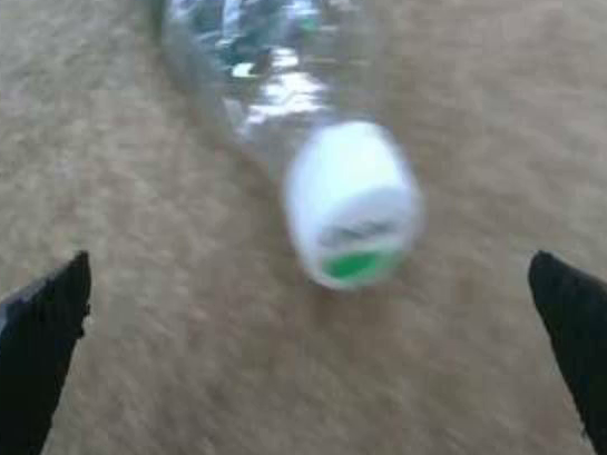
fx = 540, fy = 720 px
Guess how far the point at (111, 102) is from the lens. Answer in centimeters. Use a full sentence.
Measured from the camera, the point at (111, 102) is 23.3 cm away.
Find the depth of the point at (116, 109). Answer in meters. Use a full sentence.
In camera coordinates, the point at (116, 109) has a depth of 0.232 m.
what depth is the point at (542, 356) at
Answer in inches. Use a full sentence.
From the lens, the point at (542, 356) is about 7.1 in away.
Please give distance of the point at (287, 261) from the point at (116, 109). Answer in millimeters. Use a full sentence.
The distance from the point at (287, 261) to the point at (116, 109) is 94 mm.
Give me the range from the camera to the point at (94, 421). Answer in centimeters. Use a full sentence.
The camera sees the point at (94, 421) at a depth of 16.8 cm.
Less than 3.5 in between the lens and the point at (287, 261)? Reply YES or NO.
NO
